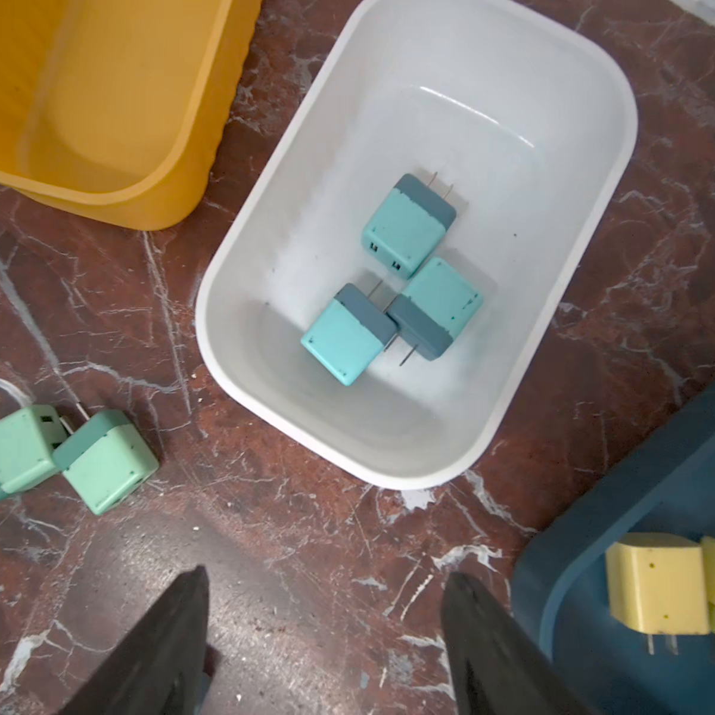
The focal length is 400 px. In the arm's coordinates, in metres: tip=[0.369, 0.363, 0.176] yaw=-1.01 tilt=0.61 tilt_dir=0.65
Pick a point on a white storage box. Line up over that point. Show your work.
White storage box: pixel (593, 204)
Where the gripper would land: (340, 484)
Error right in the image ~ 0.128 m
Error up in the image ~ 0.138 m
Image right, in the arm's axes = (cos(yaw), sin(yaw)) = (cos(-1.01), sin(-1.01)) = (0.532, -0.847)
Image up, in the arm's axes = (-sin(yaw), cos(yaw)) = (0.847, 0.532)
Move = error right * image right + error up * image up = 0.128 * (0.532, -0.847) + 0.138 * (0.847, 0.532) = (0.185, -0.035) m
Goal = tip + move = (0.369, 0.363) + (0.185, -0.035) = (0.554, 0.328) m
Length of the move = sqrt(0.185**2 + (-0.035)**2) = 0.188 m
Lined up already (within 0.02 m)? 0.188 >= 0.02, so no
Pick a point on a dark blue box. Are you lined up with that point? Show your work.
Dark blue box: pixel (568, 571)
Where the gripper would land: (340, 484)
Error right in the image ~ 0.108 m
Error up in the image ~ -0.026 m
Image right, in the arm's axes = (cos(yaw), sin(yaw)) = (cos(-1.01), sin(-1.01)) = (0.532, -0.847)
Image up, in the arm's axes = (-sin(yaw), cos(yaw)) = (0.847, 0.532)
Move = error right * image right + error up * image up = 0.108 * (0.532, -0.847) + (-0.026) * (0.847, 0.532) = (0.035, -0.105) m
Goal = tip + move = (0.369, 0.363) + (0.035, -0.105) = (0.404, 0.258) m
Length of the move = sqrt(0.035**2 + (-0.105)**2) = 0.111 m
Lined up (within 0.02 m)? 0.111 >= 0.02, so no
